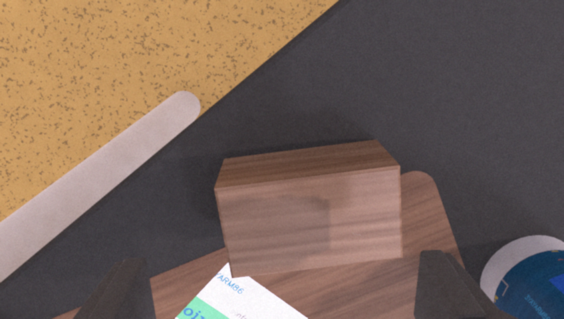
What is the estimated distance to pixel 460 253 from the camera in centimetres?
22.1

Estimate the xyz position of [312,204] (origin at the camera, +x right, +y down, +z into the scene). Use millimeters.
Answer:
(12, 18, 165)

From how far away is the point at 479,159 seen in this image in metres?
0.20

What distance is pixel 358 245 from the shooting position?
6.75 inches

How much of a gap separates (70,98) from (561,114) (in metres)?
1.19

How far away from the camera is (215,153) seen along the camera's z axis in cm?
19.9

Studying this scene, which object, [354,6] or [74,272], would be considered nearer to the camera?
[354,6]

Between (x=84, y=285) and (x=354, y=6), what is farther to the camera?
(x=84, y=285)

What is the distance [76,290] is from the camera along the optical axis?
22.2 cm

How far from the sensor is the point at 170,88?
1.13m

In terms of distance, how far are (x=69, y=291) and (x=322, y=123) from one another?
165 mm

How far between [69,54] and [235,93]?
1086 millimetres

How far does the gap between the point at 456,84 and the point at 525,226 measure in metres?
0.09

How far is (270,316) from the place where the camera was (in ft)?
0.76

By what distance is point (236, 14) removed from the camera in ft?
3.51

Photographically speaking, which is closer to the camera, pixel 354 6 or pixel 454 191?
pixel 354 6

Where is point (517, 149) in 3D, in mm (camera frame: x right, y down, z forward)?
(118, -5, 202)
